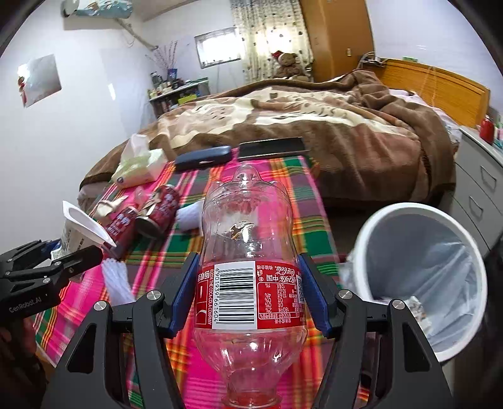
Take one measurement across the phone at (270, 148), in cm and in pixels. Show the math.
Physical size: about 15.0 cm
Edges: (238, 152), (304, 145)
Size in the image = sqrt((304 - 238)^2 + (152 - 145)^2) = 66 px
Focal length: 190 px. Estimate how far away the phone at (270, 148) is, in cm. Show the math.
Distance from the camera = focal length * physical size / size in the image = 190 * 15.0 / 66 = 43.2 cm
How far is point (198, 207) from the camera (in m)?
0.27
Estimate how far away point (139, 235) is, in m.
0.29
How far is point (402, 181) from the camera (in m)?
0.52
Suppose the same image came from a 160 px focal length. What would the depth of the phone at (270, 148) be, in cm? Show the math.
Distance from the camera = focal length * physical size / size in the image = 160 * 15.0 / 66 = 36.4 cm
